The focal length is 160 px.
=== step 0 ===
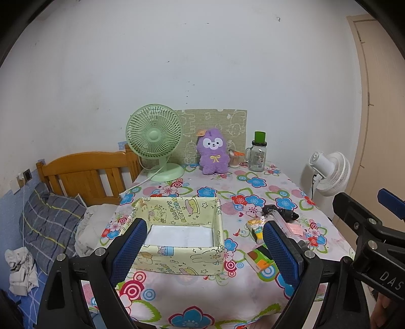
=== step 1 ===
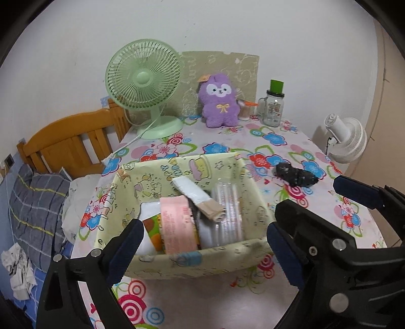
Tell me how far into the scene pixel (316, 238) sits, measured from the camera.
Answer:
Looking through the camera, pixel (316, 238) is about 5.2cm away.
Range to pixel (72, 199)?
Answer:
The z-distance from the camera to pixel (72, 199) is 40.4cm.
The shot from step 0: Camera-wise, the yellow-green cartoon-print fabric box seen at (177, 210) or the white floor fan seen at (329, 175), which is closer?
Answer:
Checking the yellow-green cartoon-print fabric box seen at (177, 210) against the white floor fan seen at (329, 175), the one with less depth is the yellow-green cartoon-print fabric box.
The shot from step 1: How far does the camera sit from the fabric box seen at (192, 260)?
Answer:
The distance between the lens and the fabric box seen at (192, 260) is 12.4cm.
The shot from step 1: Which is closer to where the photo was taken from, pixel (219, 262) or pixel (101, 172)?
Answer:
Of pixel (219, 262) and pixel (101, 172), the one in front from the camera's view is pixel (219, 262).
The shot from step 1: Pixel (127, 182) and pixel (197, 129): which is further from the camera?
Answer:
In terms of distance to the camera, between pixel (127, 182) and pixel (197, 129) the larger belongs to pixel (197, 129).
